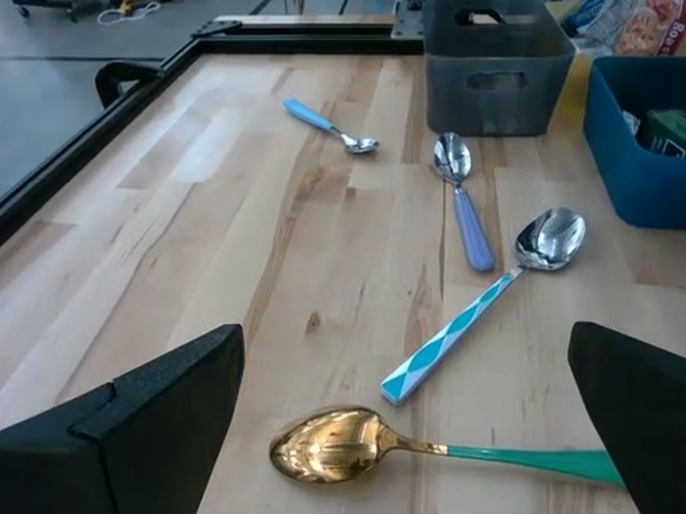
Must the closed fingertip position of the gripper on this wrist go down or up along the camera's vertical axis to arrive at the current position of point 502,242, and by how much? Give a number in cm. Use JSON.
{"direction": "up", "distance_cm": 3.2}

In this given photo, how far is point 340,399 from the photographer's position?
265mm

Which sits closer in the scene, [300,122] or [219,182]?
[219,182]

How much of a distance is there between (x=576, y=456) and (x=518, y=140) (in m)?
0.32

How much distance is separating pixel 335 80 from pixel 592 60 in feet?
0.98

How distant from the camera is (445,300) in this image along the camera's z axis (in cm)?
31.2

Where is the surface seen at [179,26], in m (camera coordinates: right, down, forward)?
(-1.214, -1.719, 3.506)

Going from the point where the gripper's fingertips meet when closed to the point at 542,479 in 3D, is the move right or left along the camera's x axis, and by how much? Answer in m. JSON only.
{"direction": "right", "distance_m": 0.083}

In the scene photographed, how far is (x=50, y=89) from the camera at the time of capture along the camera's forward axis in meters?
2.83

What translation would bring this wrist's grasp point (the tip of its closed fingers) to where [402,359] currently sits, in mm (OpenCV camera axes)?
(21, 42, 172)

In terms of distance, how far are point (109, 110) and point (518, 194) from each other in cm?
44.8

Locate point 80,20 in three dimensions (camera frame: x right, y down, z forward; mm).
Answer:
(-2066, -1868, 3749)

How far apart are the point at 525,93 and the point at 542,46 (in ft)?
0.41

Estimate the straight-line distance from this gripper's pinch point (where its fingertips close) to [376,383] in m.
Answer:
0.17

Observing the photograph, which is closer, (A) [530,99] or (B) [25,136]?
(A) [530,99]

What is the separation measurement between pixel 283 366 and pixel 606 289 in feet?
0.73

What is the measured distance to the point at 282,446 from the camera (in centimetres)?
24.4

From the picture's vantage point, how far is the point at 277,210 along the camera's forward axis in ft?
1.31

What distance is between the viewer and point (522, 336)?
0.934ft

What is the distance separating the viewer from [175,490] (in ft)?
0.26

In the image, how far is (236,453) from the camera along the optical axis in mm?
247

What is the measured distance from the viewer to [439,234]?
1.183 feet

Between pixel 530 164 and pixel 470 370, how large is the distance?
0.781 ft

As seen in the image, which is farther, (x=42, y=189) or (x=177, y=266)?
(x=42, y=189)

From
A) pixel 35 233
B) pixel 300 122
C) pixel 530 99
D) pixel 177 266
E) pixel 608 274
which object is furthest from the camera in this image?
pixel 300 122

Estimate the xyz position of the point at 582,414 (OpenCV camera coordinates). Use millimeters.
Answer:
(131, 86, 244)

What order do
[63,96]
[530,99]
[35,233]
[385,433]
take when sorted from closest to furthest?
[385,433] → [35,233] → [530,99] → [63,96]
